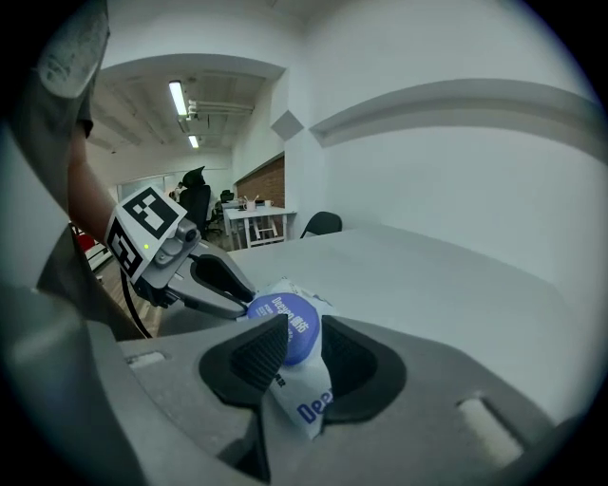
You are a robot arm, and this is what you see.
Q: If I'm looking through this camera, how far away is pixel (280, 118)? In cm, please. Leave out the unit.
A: 96.9
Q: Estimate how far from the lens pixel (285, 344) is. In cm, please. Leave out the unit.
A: 9.7
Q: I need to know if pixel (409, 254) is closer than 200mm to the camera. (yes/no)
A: No
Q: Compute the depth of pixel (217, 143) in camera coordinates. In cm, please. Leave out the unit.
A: 388.0
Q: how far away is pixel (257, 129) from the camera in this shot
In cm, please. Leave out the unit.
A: 200.7
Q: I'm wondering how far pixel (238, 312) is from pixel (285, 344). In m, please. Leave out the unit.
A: 0.096
